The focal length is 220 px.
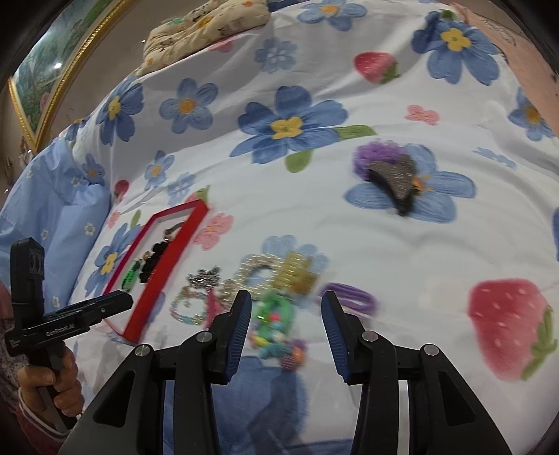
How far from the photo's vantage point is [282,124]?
0.46 m

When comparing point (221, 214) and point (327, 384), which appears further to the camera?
point (221, 214)

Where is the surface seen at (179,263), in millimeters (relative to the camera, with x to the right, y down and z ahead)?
(-171, 39, 322)

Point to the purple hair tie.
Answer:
(353, 295)

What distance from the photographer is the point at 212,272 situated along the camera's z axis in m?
0.28

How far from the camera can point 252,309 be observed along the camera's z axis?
213 millimetres

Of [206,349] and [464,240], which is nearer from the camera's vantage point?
[206,349]

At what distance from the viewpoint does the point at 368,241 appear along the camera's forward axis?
21.1 centimetres

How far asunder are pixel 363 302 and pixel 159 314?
0.885 feet

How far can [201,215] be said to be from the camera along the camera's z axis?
383 mm

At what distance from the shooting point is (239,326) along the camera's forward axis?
0.297 ft

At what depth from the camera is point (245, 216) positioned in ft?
1.06

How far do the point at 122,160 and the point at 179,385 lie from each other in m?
0.82

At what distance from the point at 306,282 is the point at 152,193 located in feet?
1.87

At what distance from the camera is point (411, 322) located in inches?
5.60

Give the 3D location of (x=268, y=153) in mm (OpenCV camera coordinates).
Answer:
(-33, -179, 418)

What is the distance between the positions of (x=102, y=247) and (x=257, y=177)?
2.012ft

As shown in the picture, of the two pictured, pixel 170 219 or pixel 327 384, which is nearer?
pixel 327 384

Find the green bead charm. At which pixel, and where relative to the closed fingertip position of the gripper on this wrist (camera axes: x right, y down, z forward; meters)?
(275, 321), offset (-0.008, 0.035, 0.051)
